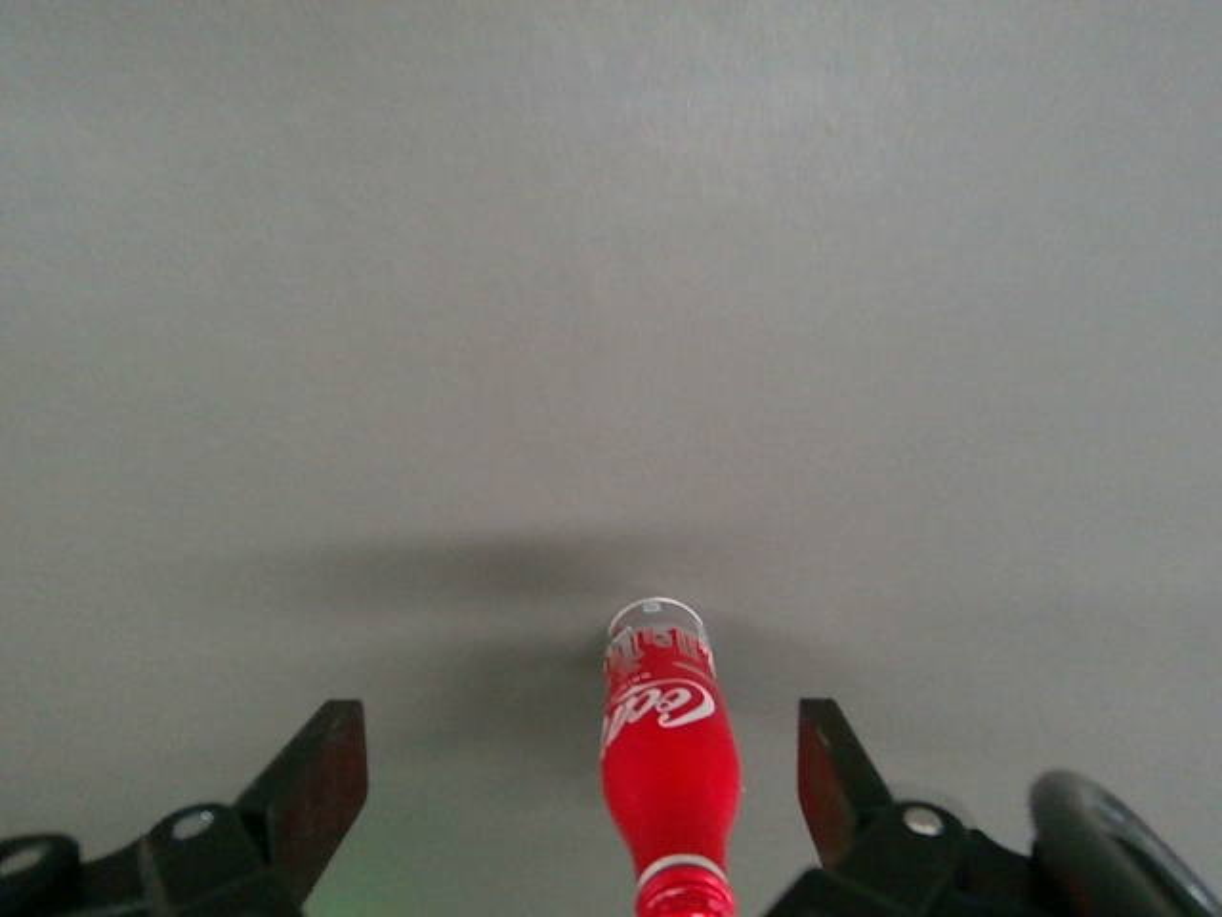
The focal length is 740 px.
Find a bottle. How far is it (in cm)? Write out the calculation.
Position in the image: (673, 782)
Opposite edges: (602, 757), (736, 757)
Apparent span = 736 − 602 = 134 px
Actual span ≈ 4.6 cm
Depth = focal length × actual span / apparent span = 740 × 4.6 / 134 = 25.4 cm
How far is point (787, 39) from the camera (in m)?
0.314
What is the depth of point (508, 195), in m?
0.327
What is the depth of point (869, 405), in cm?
34.9
